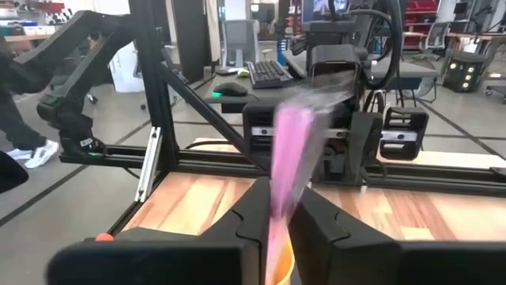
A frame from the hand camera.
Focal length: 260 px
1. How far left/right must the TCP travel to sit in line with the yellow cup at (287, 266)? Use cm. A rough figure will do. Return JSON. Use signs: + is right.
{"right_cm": 2}
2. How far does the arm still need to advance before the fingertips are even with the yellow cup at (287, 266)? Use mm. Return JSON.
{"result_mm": 87}
